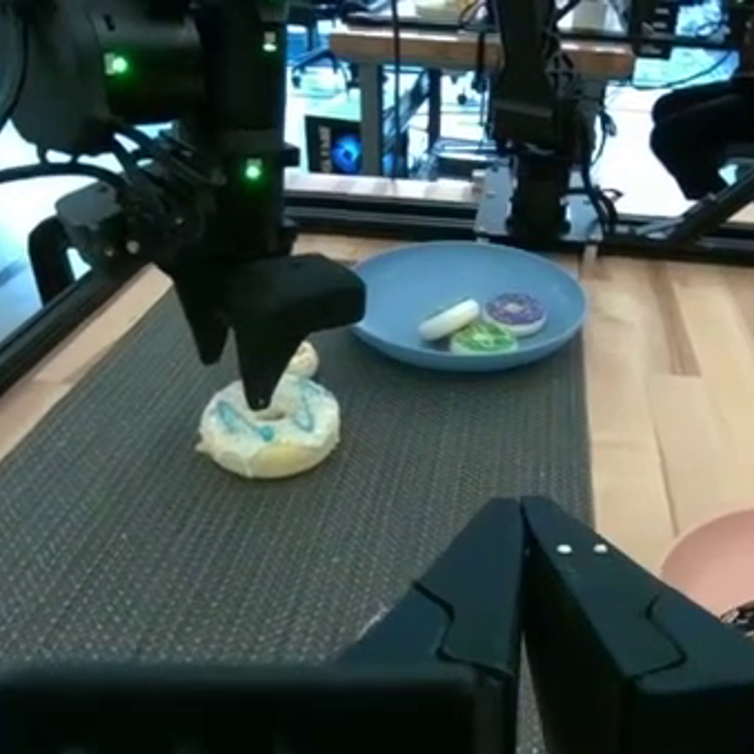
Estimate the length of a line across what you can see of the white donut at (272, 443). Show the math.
Physical size ≈ 8.1 cm
Opposite edges: (201, 436), (338, 419)
Size in pixels = √((338 − 201)² + (436 − 419)²) = 138 px
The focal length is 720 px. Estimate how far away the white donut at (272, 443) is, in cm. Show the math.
Depth = focal length × physical size / size in pixels = 720 × 8.1 / 138 = 42.3 cm
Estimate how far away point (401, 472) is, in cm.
44.3
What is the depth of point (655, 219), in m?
0.778
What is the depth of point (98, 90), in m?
0.289
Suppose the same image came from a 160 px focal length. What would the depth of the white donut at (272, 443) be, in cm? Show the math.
Depth = focal length × physical size / size in pixels = 160 × 8.1 / 138 = 9.4 cm
